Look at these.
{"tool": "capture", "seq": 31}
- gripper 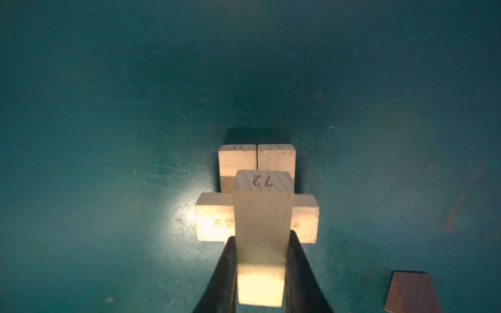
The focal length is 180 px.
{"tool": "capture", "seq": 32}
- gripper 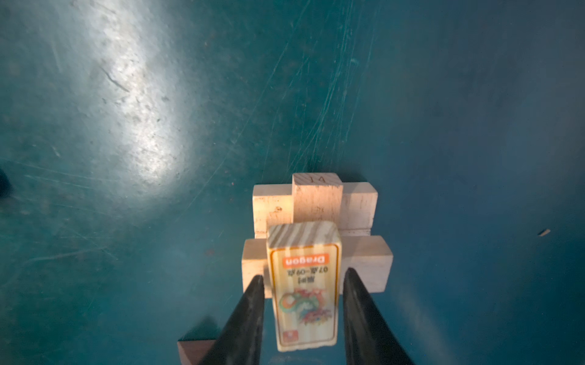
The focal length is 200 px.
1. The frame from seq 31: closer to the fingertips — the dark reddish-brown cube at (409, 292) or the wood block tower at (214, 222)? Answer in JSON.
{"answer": "wood block tower"}
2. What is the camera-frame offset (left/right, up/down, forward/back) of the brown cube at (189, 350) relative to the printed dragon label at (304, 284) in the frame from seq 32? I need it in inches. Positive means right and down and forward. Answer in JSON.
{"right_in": -3.6, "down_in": 3.8, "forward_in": 3.3}
